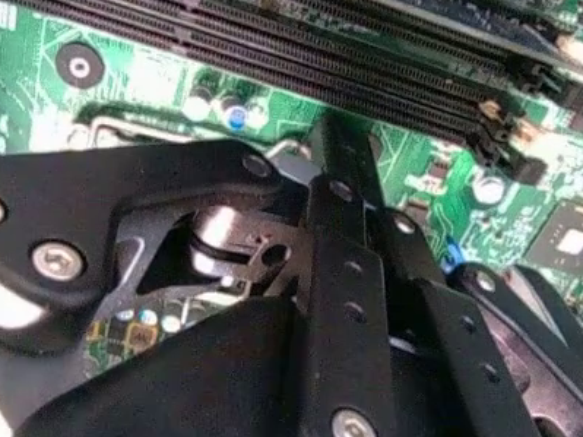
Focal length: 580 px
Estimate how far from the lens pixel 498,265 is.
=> 17.8 cm
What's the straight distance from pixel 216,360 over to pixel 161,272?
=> 3.9 cm
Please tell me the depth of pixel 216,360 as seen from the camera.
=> 7.5 cm
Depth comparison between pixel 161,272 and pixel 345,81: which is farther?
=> pixel 345,81
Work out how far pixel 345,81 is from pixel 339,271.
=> 6.3 cm
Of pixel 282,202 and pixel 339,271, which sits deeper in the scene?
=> pixel 282,202
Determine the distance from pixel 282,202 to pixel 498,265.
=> 8.9 cm
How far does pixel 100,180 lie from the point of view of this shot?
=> 8.9 cm
